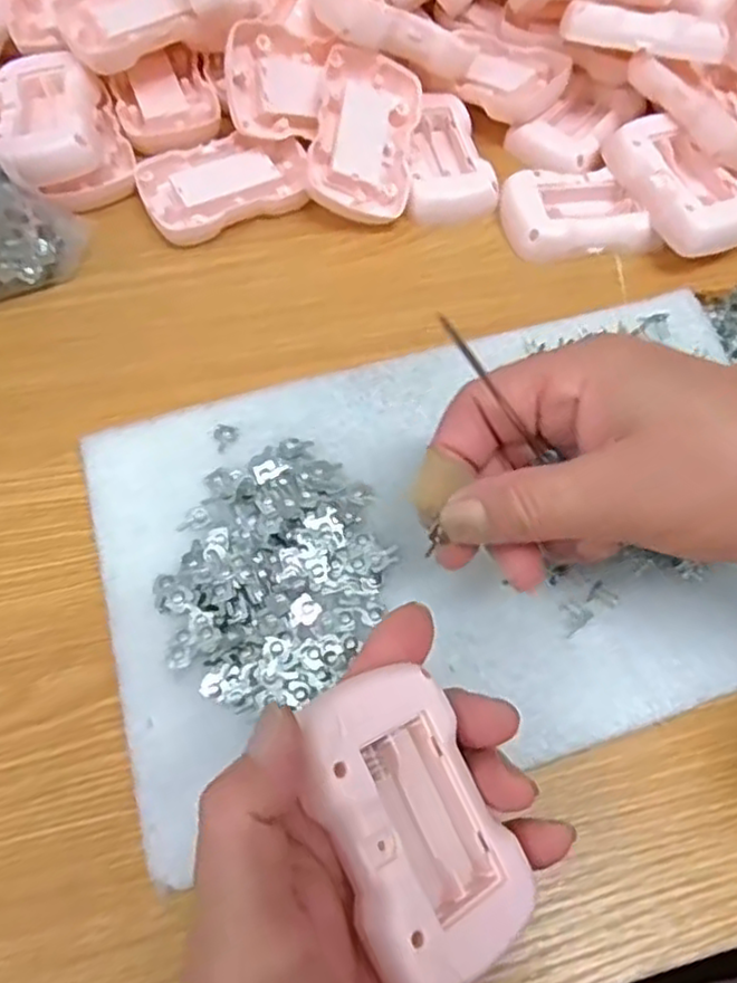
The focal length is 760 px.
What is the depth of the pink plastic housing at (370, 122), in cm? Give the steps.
Endpoints: (381, 54), (349, 219)
Real size ≈ 8.6 cm
Size in the image = √((381 − 349)² + (219 − 54)²) = 168 px
Distance from the camera = focal length × real size ÷ size in the image = 760 × 8.6 ÷ 168 = 38.9 cm
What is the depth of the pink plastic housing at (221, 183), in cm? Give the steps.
Endpoints: (143, 206), (306, 157)
Real size ≈ 8.8 cm
Size in the image = √((306 − 143)² + (206 − 157)²) = 170 px
Distance from the camera = focal length × real size ÷ size in the image = 760 × 8.8 ÷ 170 = 39.3 cm
